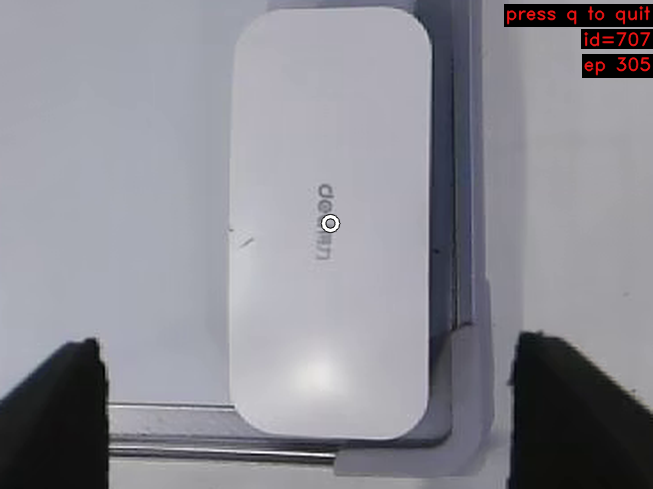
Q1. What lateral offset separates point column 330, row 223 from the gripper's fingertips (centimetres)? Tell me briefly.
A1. 1.0 cm right, approximately.

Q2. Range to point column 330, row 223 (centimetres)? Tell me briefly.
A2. Estimated at 26.1 cm.

